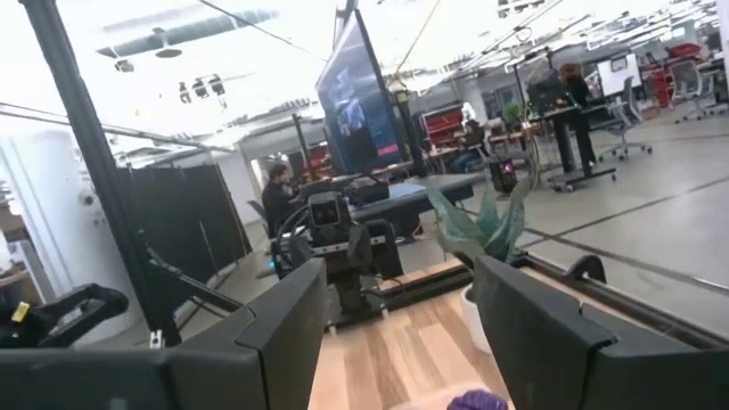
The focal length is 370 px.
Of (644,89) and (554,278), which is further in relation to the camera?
(644,89)

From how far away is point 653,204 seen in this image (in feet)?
11.396

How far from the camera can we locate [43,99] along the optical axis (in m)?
3.644

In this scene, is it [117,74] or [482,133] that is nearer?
[117,74]

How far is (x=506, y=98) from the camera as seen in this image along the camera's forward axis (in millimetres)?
5573

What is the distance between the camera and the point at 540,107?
16.377 feet

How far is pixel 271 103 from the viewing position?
511.5 centimetres

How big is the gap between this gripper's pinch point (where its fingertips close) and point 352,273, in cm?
63.5

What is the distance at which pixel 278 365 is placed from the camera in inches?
2.56

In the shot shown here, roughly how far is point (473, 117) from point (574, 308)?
589.9 cm

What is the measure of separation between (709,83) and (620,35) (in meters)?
1.531

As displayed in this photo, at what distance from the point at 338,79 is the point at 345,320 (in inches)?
35.40

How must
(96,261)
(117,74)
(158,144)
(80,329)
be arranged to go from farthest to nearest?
(158,144)
(117,74)
(96,261)
(80,329)

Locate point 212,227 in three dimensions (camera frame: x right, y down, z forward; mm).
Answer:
(-2168, 272, 5223)

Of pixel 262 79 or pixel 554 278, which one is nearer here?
pixel 554 278

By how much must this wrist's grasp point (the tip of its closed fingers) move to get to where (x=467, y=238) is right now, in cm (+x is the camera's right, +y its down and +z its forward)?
(13.0, 2.4, 40.2)

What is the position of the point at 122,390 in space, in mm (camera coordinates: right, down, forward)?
(-24, 18, 36)

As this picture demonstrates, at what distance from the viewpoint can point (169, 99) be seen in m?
4.718

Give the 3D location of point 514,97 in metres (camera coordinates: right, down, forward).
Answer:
(2.239, -1.669, 5.566)

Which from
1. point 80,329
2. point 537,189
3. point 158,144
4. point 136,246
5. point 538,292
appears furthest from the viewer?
point 537,189

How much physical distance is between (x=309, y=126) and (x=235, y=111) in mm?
1015

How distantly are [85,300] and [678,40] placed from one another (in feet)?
24.332

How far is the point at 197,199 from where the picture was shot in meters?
5.065

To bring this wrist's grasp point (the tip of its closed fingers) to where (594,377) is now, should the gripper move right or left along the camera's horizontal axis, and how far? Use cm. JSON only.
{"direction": "right", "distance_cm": 2.5}

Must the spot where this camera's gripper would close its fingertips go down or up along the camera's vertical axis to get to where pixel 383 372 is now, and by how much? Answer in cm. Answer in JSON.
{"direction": "down", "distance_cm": 22.7}

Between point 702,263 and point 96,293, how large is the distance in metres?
3.065

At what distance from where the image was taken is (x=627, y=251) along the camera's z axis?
8.895 feet
